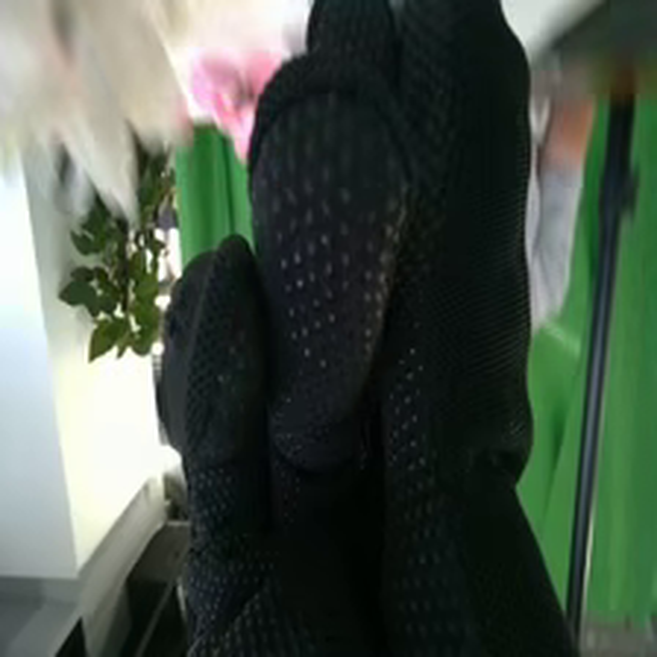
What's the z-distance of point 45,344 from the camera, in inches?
60.2
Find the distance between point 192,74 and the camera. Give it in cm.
17.6
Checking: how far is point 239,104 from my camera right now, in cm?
18.3
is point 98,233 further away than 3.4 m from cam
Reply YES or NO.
NO
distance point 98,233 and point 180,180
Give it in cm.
79.3
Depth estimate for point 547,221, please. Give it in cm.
60.0
